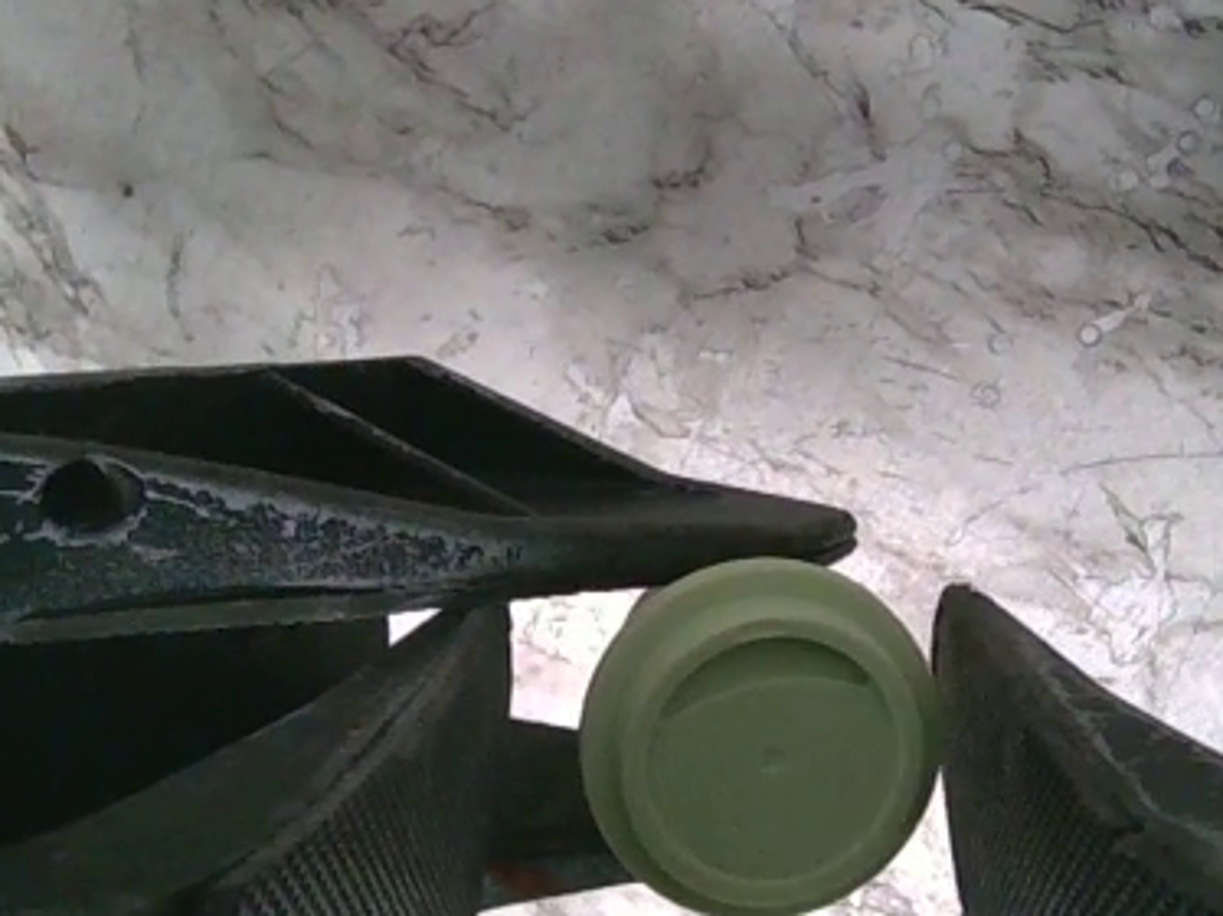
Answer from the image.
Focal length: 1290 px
Let's figure out how wide the green-lidded white cup near (757, 718) is.
A: 0.8 cm
B: 1.6 cm
C: 7.7 cm
D: 3.6 cm
-> D
From where this photo was taken, how far away is the green-lidded white cup near (757, 718)?
A: 12.3 cm
B: 6.7 cm
-> A
